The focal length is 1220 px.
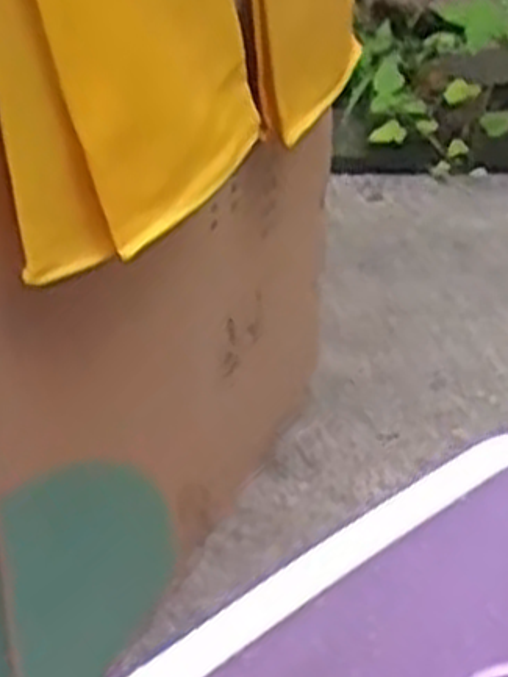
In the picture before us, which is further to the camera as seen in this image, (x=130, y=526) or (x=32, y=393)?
(x=130, y=526)

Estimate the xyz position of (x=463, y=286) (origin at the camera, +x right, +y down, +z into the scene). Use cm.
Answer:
(28.6, -7.1, 165.0)

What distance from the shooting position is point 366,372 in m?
1.399

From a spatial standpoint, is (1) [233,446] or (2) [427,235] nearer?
(1) [233,446]

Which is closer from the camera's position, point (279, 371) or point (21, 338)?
point (21, 338)

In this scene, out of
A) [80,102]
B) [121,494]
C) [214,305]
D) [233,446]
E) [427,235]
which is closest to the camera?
[80,102]

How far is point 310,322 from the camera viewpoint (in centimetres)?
129.7

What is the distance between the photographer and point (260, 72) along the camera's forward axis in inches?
34.88

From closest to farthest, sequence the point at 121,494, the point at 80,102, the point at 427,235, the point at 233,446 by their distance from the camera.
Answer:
the point at 80,102 < the point at 121,494 < the point at 233,446 < the point at 427,235

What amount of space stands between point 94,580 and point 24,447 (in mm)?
219

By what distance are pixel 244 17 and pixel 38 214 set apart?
0.845 feet

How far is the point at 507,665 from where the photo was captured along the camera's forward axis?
26.78 inches

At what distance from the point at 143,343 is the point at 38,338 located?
0.202 metres

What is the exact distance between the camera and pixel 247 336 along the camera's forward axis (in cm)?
115.1

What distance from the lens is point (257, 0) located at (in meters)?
0.853

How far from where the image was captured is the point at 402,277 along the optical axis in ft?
5.369

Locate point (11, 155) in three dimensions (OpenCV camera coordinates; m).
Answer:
(-0.127, -0.096, 0.653)

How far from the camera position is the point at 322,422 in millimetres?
1377

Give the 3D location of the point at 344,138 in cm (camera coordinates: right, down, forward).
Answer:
(15.8, -34.9, 211.8)

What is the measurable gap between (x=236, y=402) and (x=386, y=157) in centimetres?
101.5

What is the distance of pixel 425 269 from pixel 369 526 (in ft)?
3.674

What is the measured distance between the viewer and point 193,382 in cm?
106.4

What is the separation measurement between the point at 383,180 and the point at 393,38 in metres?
0.440
